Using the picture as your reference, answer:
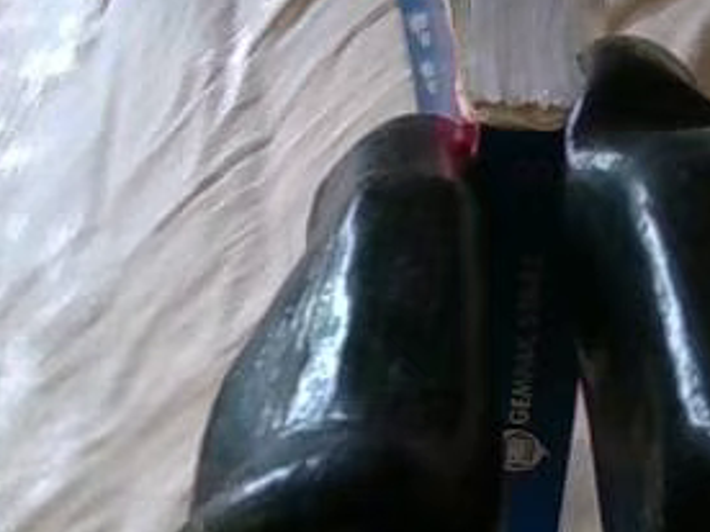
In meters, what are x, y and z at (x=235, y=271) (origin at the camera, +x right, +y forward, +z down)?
(-0.063, 0.573, 0.003)

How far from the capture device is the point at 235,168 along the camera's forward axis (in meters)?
0.624

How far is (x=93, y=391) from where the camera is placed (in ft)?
2.079

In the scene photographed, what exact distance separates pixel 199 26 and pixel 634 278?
70.6cm

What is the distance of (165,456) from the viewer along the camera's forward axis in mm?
547

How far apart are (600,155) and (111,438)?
0.554 metres

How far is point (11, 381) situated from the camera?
2.375 ft

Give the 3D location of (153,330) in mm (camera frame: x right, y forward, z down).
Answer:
(-114, 613, 37)

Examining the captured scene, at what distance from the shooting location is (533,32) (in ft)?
0.283

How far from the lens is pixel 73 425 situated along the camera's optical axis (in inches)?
25.04

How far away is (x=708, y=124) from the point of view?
0.074 m

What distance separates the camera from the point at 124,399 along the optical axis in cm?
60.4

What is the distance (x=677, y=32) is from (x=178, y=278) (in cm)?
33.7

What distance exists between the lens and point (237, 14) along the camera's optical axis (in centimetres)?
70.4

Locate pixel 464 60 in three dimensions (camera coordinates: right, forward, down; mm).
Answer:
(9, 86, -17)
